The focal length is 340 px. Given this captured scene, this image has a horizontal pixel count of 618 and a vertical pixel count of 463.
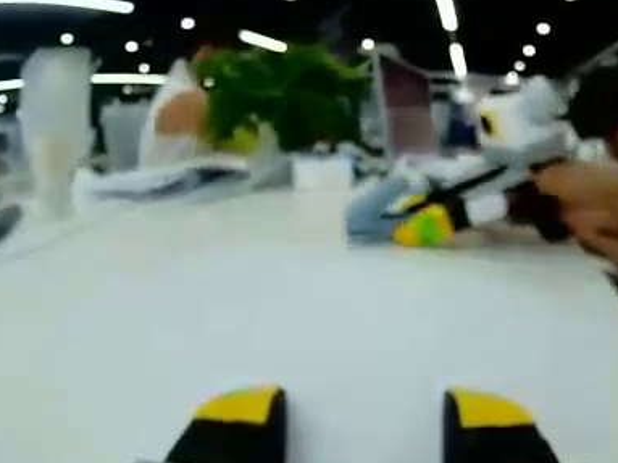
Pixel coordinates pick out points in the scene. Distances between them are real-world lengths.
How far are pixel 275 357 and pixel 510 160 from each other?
0.866 ft

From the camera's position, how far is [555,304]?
17.3 cm

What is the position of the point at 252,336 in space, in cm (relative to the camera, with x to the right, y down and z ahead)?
(-3.0, 5.3, 17.0)

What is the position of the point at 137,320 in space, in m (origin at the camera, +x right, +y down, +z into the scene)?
(-0.104, 0.051, 0.184)

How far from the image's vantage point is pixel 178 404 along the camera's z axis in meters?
0.12

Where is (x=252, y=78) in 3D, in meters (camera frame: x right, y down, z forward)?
(-0.100, -0.247, 0.522)

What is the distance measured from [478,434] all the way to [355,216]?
242mm

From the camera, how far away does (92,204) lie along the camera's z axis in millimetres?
551

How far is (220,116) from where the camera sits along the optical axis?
58.6cm

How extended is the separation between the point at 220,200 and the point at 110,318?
33.9 centimetres

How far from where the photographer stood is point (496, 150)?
0.944 ft

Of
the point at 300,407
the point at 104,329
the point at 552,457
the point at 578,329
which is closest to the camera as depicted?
the point at 552,457

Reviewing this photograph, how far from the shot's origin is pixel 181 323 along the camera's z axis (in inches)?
7.16

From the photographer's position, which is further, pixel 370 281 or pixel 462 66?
pixel 462 66

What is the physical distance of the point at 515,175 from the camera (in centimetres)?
25.9

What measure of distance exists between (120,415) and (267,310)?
10.5 centimetres

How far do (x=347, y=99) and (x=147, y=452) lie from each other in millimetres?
631

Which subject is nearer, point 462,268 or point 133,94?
point 462,268

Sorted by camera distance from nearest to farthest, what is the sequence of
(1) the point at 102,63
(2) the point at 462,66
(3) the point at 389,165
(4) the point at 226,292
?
(4) the point at 226,292, (3) the point at 389,165, (1) the point at 102,63, (2) the point at 462,66

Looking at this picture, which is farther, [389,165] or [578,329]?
[389,165]

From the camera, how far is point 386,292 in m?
0.21

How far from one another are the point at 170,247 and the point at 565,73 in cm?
652.3

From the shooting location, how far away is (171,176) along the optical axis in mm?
576
